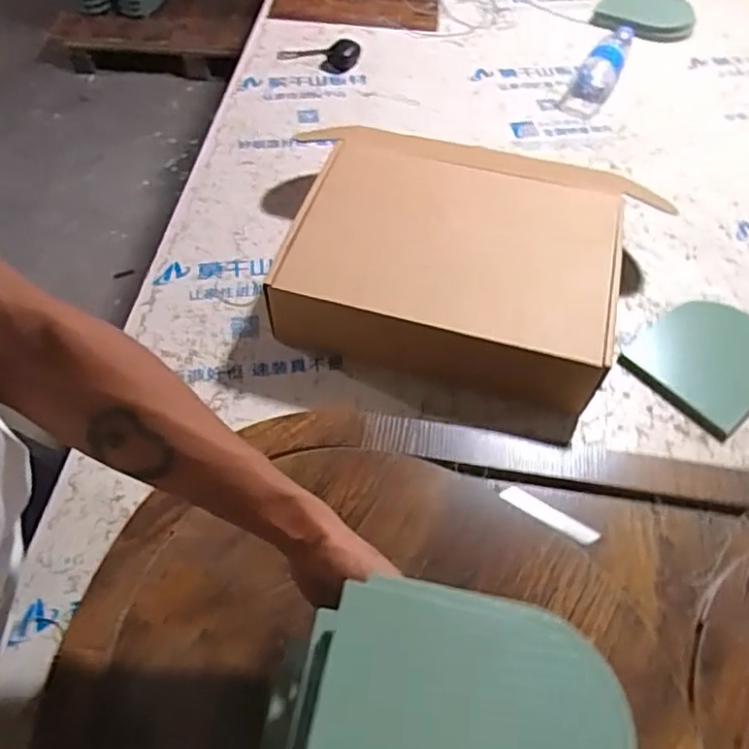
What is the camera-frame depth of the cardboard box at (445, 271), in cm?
81.7
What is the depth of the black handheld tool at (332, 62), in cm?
113.9
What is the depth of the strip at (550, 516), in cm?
66.5
